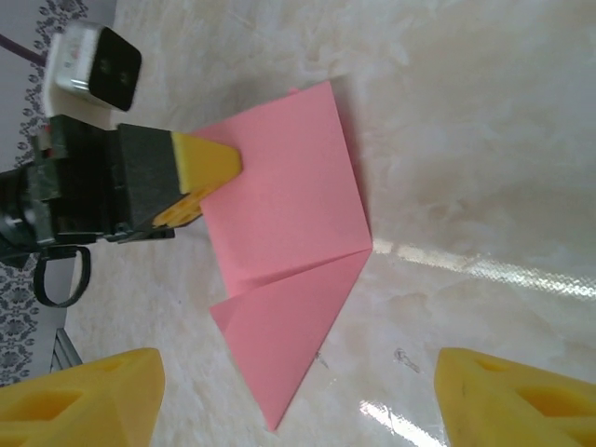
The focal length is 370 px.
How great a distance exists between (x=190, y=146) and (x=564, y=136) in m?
0.158

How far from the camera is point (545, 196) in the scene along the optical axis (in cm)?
13.1

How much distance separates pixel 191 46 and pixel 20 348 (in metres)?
0.650

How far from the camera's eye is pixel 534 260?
0.431 feet

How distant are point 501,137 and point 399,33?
0.266ft

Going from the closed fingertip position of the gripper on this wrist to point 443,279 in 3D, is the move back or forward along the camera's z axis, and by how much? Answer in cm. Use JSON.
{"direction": "forward", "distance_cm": 6.2}

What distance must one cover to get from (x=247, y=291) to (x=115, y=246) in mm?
337

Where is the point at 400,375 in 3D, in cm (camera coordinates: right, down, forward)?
(4.6, 6.7, 16.4)

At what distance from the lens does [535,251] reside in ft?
0.431

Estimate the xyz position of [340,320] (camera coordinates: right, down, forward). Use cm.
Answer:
(2.2, 4.9, 19.3)

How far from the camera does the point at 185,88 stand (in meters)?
0.374

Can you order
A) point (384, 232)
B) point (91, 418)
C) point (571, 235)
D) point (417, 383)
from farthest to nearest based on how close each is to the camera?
point (384, 232) > point (417, 383) > point (571, 235) > point (91, 418)

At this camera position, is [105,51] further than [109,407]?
Yes

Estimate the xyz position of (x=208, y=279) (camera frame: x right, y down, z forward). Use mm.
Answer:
(-73, 42, 297)

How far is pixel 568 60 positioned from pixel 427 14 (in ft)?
0.231

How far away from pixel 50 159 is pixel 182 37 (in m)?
0.285

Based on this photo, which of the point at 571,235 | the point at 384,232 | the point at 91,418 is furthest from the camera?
the point at 384,232

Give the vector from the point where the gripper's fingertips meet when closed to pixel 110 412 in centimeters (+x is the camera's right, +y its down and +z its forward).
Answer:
(-3.7, 0.0, -2.4)

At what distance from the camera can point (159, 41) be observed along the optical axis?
0.447m

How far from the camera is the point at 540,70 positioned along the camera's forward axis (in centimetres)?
13.7

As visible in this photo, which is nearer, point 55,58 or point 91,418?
point 91,418

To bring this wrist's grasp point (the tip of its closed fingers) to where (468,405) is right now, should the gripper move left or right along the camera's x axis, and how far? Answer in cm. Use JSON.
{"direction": "right", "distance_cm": 3.5}

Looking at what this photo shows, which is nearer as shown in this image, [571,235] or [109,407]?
[109,407]

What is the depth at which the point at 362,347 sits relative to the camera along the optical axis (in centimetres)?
18.1

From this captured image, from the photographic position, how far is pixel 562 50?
0.133m

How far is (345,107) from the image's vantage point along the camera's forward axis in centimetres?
20.7

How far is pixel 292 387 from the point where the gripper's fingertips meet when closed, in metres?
0.131
